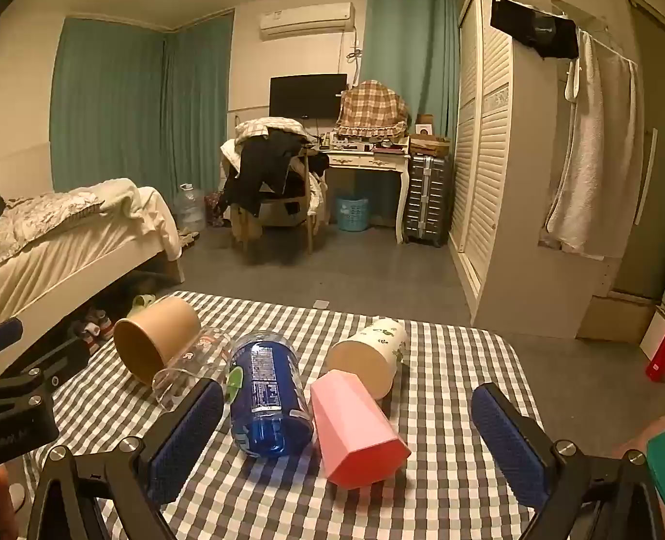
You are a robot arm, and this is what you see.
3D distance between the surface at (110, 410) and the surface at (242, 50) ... 343.1 cm
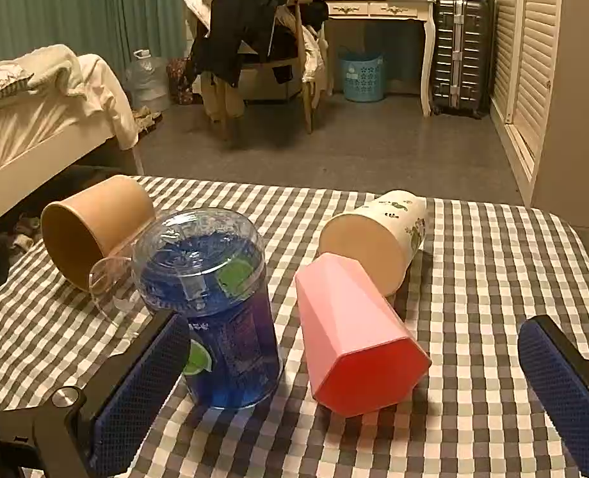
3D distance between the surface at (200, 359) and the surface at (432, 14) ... 226.0 cm
